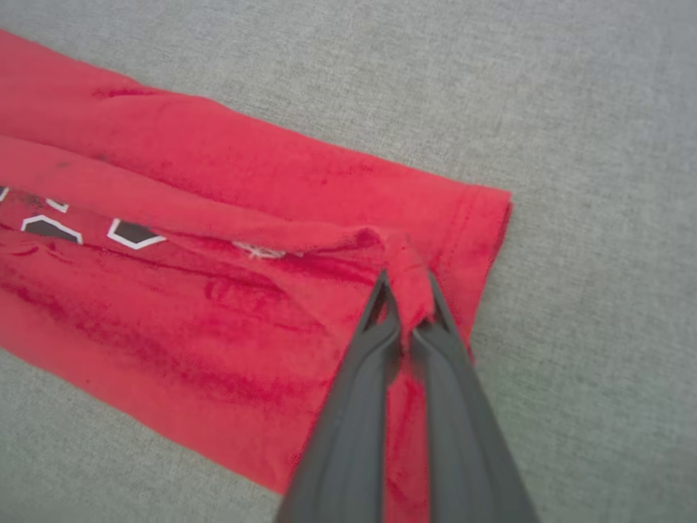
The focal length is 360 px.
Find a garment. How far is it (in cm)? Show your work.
Location: (221, 226)
Edge pixels: (127, 411), (225, 108)
Size in pixels = √((225 − 127)² + (411 − 108)²) = 318 px
Actual size ≈ 13.7 cm
Distance = focal length × actual size ÷ size in pixels = 360 × 13.7 ÷ 318 = 15.5 cm
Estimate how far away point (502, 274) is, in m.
0.144
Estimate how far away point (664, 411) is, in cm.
12.8
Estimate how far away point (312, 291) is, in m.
0.141
